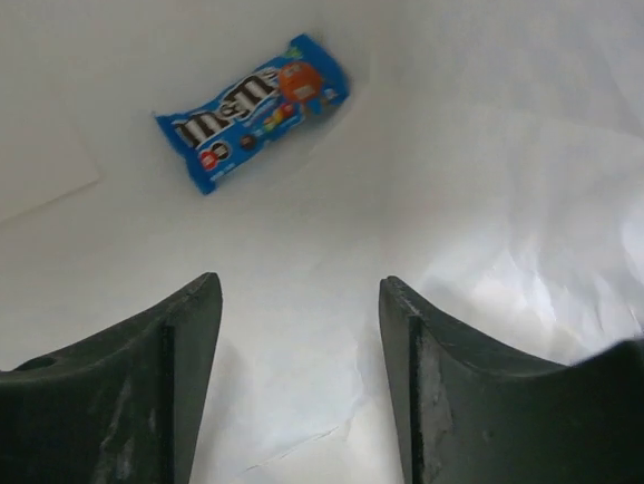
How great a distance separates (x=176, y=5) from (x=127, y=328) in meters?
0.384

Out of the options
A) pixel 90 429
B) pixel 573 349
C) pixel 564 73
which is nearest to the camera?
pixel 90 429

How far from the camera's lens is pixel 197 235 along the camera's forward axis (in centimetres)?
33.1

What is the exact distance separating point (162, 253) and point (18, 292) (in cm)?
12.5

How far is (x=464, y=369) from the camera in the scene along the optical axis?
0.233 feet

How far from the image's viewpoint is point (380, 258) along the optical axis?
0.305 metres

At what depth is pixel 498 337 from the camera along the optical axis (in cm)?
28.2

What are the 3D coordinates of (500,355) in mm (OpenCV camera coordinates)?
(33, 21, 81)

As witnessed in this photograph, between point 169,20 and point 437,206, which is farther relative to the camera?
point 169,20

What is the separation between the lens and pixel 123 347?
8.3cm

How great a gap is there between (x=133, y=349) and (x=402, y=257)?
23.9 cm

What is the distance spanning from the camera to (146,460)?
0.082 m

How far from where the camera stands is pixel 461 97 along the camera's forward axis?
323 mm

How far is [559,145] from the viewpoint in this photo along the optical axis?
0.304 meters

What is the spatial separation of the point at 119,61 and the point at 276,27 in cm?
14.5

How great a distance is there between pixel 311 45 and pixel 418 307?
0.294 metres

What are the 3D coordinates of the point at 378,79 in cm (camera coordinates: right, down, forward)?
(4.4, -12.6, 33.7)

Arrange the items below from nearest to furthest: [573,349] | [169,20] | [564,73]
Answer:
[573,349] → [564,73] → [169,20]

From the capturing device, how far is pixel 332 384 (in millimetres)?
291

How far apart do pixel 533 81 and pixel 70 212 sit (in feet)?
1.229

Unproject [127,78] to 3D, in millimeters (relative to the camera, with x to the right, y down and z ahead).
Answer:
(-170, -143, 376)

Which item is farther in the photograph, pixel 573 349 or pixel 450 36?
pixel 450 36
